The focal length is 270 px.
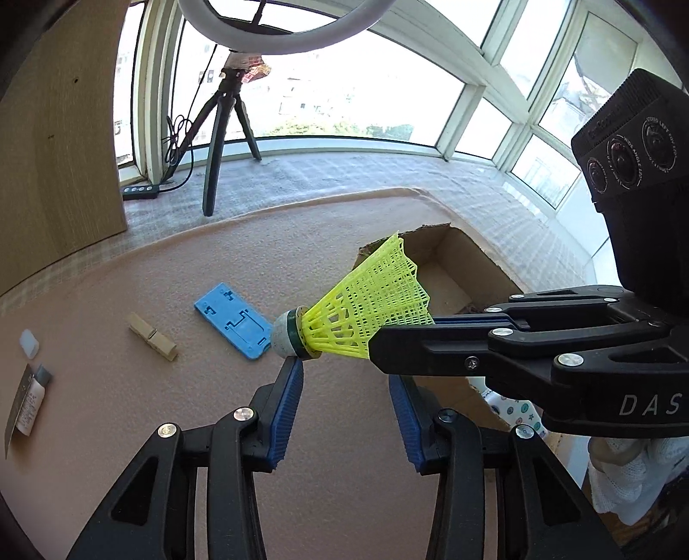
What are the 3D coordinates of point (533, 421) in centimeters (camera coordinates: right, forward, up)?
(15.9, 16.4, -10.9)

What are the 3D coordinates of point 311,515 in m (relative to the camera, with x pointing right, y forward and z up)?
(-0.024, 0.134, -0.153)

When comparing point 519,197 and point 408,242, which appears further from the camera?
point 519,197

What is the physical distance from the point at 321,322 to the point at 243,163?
40.9 cm

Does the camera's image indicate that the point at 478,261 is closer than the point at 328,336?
No

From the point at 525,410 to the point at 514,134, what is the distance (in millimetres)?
1521

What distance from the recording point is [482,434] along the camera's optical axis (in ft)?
0.213

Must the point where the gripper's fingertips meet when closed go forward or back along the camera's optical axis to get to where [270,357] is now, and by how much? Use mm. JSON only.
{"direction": "forward", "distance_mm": 74}

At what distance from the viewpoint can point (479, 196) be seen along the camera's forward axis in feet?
2.183

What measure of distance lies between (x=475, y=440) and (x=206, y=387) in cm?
18.3

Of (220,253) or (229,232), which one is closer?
(220,253)

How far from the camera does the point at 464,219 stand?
1.561 feet

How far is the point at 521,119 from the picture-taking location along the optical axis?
2.977 ft

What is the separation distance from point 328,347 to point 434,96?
2.774 feet

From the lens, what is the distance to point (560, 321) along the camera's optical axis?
83 mm

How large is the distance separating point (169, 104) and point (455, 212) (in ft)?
1.854

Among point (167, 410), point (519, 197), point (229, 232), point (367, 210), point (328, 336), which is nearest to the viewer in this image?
point (328, 336)

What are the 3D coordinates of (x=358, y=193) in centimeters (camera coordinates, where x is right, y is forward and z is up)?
(2.0, 41.0, 16.4)

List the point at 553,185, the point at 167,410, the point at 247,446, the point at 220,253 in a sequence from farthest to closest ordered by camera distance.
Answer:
the point at 553,185 > the point at 220,253 > the point at 167,410 > the point at 247,446

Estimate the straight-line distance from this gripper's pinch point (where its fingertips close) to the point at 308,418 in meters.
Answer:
0.083

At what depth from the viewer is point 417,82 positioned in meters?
0.532

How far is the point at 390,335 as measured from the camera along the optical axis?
91 mm

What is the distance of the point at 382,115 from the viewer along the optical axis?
578mm

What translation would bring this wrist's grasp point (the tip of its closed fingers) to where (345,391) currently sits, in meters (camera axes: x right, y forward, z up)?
(0.000, 0.075, -0.045)

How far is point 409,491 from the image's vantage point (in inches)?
6.32

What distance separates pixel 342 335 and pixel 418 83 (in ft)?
2.489

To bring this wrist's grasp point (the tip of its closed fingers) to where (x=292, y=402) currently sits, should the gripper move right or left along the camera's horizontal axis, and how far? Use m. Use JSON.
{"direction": "left", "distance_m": 0.020}
